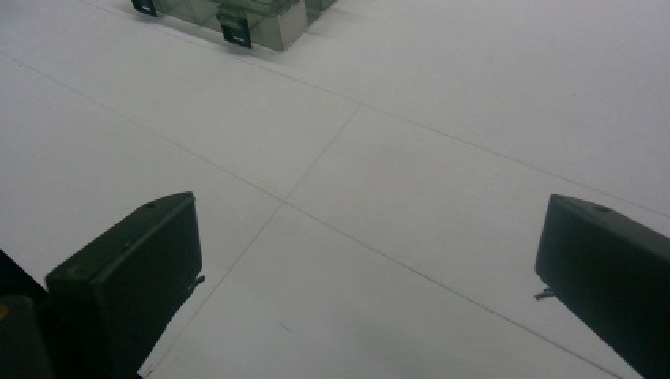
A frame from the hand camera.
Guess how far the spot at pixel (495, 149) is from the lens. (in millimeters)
approx. 215 millimeters
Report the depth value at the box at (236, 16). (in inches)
approx. 10.4 inches
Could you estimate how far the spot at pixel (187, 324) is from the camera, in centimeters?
approx. 16.9 centimeters
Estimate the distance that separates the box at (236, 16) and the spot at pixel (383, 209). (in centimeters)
approx. 19.1 centimeters
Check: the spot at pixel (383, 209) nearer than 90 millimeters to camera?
no
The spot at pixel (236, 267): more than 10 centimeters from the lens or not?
yes
